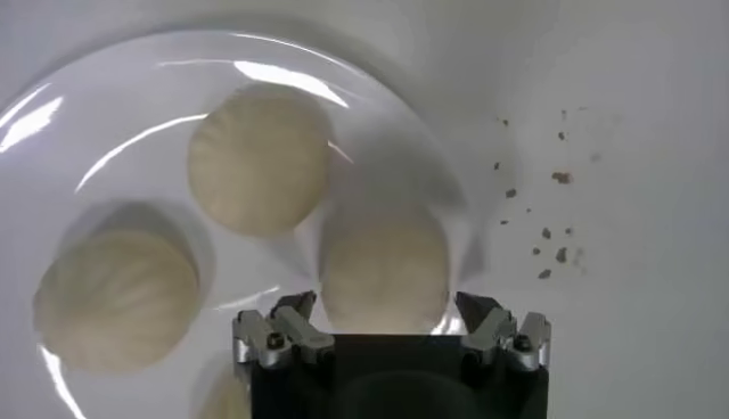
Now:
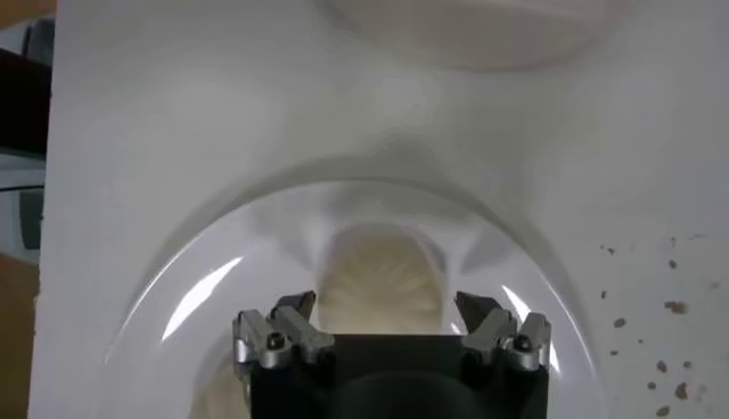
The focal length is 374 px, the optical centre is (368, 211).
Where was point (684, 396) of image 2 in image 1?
[563, 260]
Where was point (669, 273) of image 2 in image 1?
[558, 146]
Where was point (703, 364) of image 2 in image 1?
[582, 231]
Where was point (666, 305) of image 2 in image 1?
[554, 176]
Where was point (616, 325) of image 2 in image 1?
[508, 195]
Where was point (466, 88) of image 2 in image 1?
out of view
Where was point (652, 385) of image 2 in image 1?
[536, 251]
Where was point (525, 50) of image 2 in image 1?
out of view
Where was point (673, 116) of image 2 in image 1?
out of view
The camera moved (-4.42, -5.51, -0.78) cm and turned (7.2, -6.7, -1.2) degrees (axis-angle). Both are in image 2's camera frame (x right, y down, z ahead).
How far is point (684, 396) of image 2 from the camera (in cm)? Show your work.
Match in image 1: (563, 260)
Lens distortion: small
Corrected for the turn = (563, 260) rotated by (-7.2, 6.7, 1.2) degrees = (627, 319)
Shift in y = 319 − 396 = -77 px
Pixels from centre = 319 − 211 = 108 px
Depth = (focal length × move down − pixels from centre × move ahead) / shift = (374 × (-5.51) − 108 × (-0.78)) / (-77) = (-2060.74 − (-84.24)) / (-77) = -1976.5 / (-77) = 25.7 cm
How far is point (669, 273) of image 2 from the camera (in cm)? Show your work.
Match in image 1: (558, 146)
Lens distortion: small
Corrected for the turn = (558, 146) rotated by (-7.2, 6.7, 1.2) degrees = (615, 195)
Shift in y = 195 − 273 = -78 px
Pixels from centre = 195 − 211 = -16 px
Depth = (focal length × move down − pixels from centre × move ahead) / shift = (374 × (-5.51) − (-16) × (-0.78)) / (-78) = (-2060.74 − 12.48) / (-78) = -2073.22 / (-78) = 26.6 cm
